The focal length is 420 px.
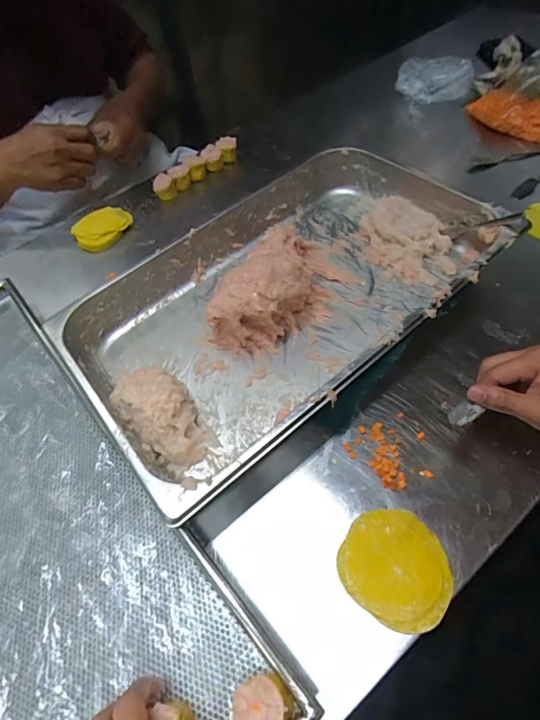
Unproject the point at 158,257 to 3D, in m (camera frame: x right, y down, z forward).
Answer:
(-0.149, -0.137, 0.563)

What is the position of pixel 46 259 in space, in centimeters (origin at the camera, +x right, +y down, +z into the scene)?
(-37.6, -16.9, 70.9)

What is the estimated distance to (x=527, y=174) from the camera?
2.406ft

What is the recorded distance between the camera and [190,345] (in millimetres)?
556

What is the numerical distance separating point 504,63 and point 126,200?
82.6cm

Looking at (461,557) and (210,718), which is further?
(461,557)

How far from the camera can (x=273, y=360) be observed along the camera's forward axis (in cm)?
52.0

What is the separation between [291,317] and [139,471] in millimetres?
261

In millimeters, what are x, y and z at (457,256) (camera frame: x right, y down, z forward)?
(256, -142, 576)

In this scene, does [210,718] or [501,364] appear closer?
[210,718]

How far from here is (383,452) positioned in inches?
17.39

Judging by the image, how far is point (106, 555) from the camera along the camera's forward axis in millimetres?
394

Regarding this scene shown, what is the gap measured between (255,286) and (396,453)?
0.777 feet

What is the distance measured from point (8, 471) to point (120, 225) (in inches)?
16.76

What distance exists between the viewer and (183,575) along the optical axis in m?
0.37

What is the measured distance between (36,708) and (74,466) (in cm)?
19.9

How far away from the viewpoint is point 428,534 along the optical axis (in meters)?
0.39

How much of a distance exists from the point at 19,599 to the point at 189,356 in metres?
0.30

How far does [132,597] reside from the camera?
372 mm

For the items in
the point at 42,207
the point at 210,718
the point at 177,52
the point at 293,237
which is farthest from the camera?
the point at 177,52

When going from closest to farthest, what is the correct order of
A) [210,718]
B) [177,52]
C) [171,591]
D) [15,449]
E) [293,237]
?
[210,718] → [171,591] → [15,449] → [293,237] → [177,52]

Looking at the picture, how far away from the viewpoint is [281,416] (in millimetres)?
462

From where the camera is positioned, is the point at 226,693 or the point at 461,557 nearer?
the point at 226,693
